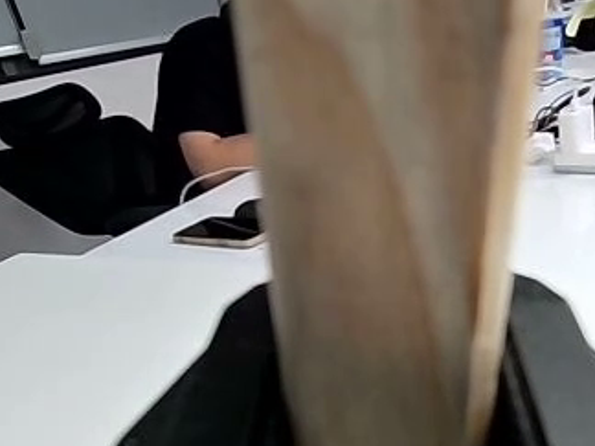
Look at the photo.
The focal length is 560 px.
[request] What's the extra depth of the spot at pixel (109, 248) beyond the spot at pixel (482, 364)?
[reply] The spot at pixel (109, 248) is farther by 0.631 meters.
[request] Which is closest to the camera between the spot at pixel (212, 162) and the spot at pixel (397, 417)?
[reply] Going with the spot at pixel (397, 417).
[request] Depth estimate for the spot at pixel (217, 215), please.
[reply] Somewhere near 0.704 meters.
